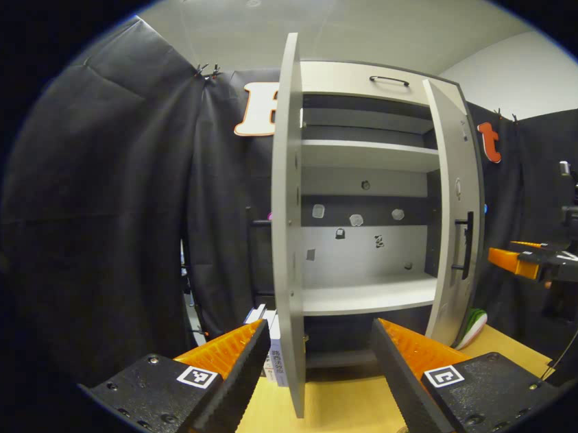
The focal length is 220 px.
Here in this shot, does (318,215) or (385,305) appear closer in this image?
(385,305)

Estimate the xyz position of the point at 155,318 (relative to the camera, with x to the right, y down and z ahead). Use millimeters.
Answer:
(-442, 350, 531)

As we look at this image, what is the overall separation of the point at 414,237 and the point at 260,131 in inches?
29.08

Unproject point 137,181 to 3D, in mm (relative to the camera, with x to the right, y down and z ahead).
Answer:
(-436, -116, 509)

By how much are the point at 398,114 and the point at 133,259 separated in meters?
0.914

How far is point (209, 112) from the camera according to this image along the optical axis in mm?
798

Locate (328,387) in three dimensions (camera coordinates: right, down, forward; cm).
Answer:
(9.1, 57.4, 45.3)

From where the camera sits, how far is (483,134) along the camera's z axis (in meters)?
0.619

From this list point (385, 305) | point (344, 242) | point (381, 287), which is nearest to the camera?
point (385, 305)

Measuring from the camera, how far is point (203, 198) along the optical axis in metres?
0.798

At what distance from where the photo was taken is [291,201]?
0.865 feet

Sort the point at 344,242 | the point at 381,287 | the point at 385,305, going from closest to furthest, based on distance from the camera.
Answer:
the point at 385,305, the point at 381,287, the point at 344,242

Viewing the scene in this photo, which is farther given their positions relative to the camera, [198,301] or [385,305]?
[198,301]

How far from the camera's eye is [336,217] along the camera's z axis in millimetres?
730

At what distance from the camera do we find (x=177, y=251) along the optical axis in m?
0.715

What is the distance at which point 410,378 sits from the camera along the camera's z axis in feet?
0.185

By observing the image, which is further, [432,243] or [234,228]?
[234,228]

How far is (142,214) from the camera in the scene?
21.13 inches

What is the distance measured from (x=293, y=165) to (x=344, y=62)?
0.479 metres

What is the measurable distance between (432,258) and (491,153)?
2.026ft

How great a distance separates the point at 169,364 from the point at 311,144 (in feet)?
1.720

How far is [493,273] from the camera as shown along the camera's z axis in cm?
67.8

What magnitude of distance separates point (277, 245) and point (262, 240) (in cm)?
62.5
